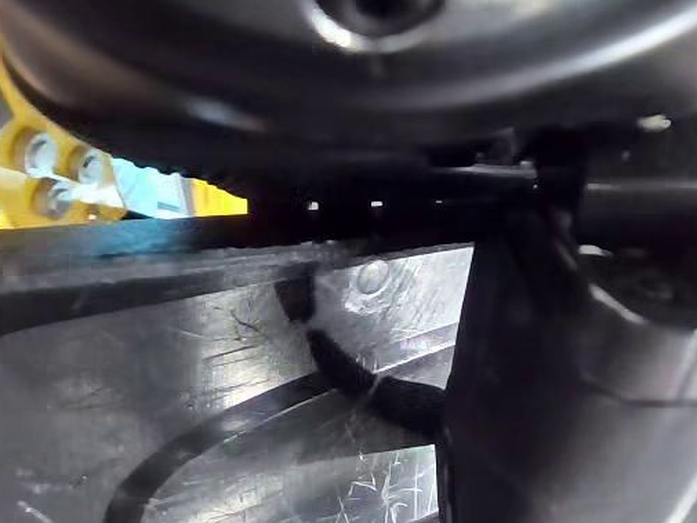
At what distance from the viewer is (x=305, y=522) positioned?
9.5cm

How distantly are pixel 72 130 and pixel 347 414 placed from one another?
0.07m

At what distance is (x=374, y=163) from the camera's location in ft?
0.20

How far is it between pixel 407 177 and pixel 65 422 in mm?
70

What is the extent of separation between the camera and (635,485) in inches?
2.23

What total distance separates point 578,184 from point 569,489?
0.149 ft

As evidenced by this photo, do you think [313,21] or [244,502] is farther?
[244,502]

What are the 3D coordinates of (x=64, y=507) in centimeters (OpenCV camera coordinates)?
(-5.1, 4.4, 7.5)

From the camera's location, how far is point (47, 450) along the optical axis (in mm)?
71

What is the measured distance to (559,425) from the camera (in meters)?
0.06

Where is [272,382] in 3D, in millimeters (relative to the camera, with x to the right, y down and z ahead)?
(-15, 25, 84)

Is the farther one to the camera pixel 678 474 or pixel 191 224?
pixel 191 224

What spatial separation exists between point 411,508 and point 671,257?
0.293ft

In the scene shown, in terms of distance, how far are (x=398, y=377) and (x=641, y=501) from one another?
2.00 inches

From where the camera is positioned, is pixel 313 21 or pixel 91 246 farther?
pixel 91 246

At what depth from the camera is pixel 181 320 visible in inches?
2.87

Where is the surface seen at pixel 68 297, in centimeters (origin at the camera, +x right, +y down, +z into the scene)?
(-4.3, 0.6, 6.5)

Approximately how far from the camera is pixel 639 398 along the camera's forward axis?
0.05m

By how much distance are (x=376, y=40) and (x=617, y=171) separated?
0.03 m

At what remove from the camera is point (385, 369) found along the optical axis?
9.4 centimetres

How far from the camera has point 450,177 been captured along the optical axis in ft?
0.22
